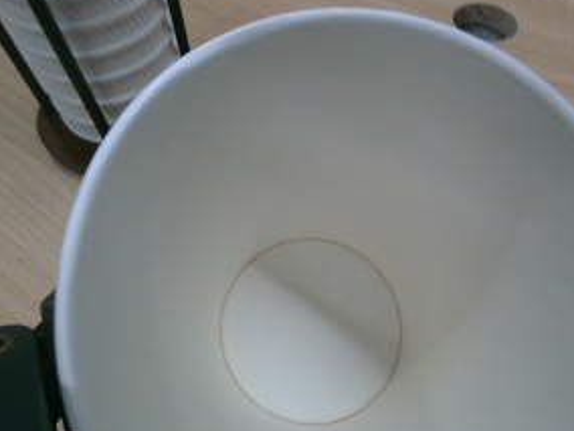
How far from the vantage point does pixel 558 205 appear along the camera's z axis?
0.07 meters

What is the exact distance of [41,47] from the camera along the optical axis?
203 millimetres

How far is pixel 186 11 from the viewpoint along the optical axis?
35.0cm

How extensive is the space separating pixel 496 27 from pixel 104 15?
0.942 feet

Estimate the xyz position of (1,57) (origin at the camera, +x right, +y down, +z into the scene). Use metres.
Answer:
(-0.208, -0.115, 0.322)

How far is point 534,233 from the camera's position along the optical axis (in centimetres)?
7.7

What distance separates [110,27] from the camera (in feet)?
0.66

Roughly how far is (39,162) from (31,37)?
0.298ft

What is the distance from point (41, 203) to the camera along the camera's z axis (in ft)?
0.83

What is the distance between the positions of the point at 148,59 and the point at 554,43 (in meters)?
0.29

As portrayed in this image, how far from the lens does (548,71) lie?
30.6 cm

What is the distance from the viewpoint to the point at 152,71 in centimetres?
23.0

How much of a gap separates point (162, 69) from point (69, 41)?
0.05 metres

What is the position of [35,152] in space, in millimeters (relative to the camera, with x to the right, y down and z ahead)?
(-155, -39, 272)

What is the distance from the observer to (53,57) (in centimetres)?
20.6

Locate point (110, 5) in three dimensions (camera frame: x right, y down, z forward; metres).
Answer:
(-0.078, -0.093, 0.194)

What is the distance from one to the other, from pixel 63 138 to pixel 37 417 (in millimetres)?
247

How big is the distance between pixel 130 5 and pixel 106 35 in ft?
0.06
